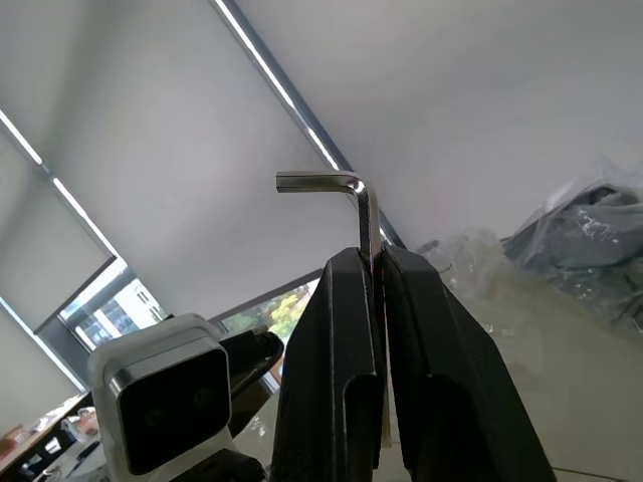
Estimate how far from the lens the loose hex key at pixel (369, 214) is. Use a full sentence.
The z-distance from the camera to the loose hex key at pixel (369, 214) is 9.8 centimeters.
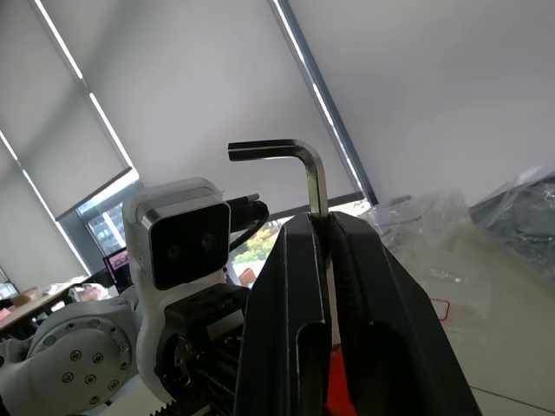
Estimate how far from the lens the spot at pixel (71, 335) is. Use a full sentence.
The z-distance from the camera to the spot at pixel (71, 335) is 19.7 centimeters.
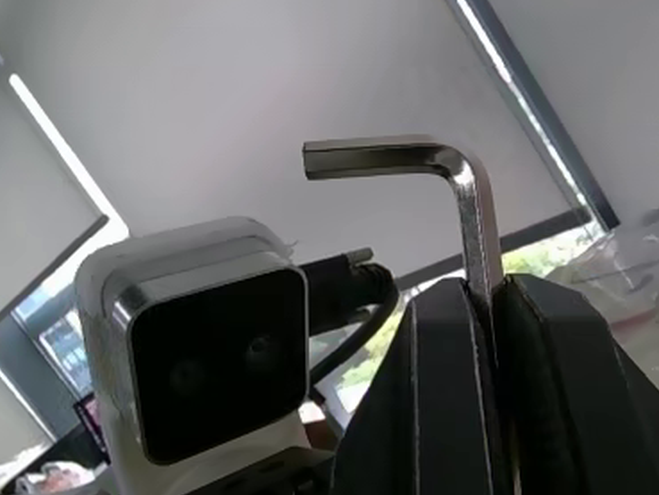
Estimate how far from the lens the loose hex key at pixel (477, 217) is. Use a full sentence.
The z-distance from the camera to the loose hex key at pixel (477, 217) is 9.8 centimeters.
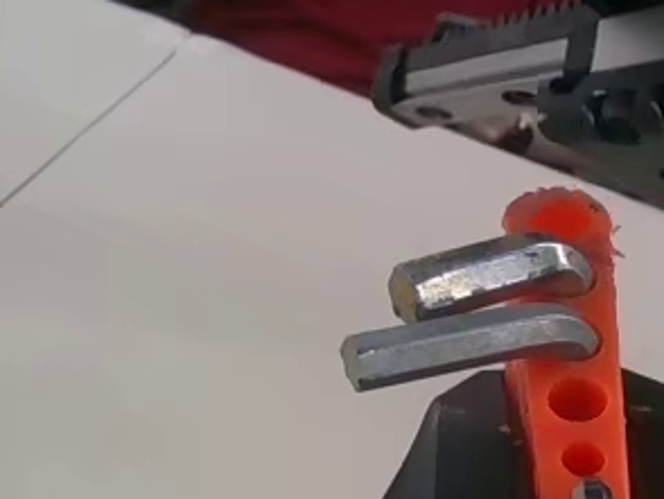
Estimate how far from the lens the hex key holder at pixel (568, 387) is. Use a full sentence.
The z-distance from the camera to the hex key holder at pixel (568, 387) is 7.0 centimeters.
